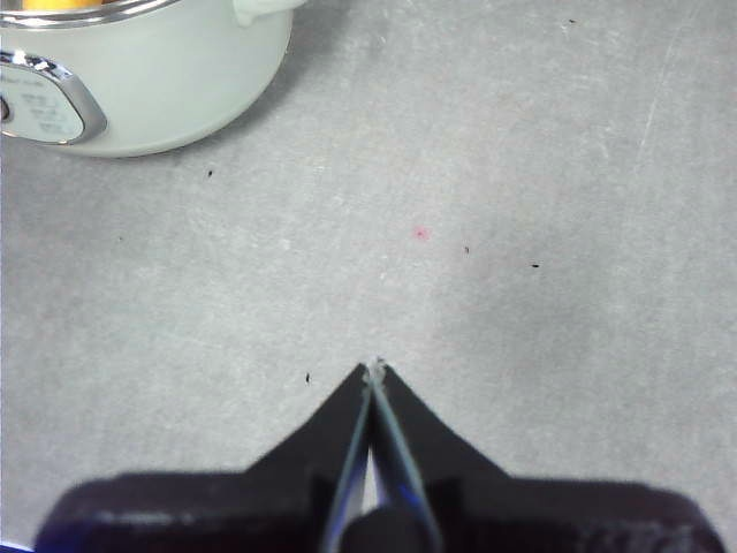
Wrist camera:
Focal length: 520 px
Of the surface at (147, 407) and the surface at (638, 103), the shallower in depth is the surface at (147, 407).
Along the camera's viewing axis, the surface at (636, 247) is 406 mm out.
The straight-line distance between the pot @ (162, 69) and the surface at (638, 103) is 383 mm.
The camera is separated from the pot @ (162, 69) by 295 mm.
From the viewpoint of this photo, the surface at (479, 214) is 399 mm away.
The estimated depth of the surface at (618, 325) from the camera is 383 mm.
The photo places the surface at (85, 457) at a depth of 312 mm.
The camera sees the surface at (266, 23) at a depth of 328 mm.
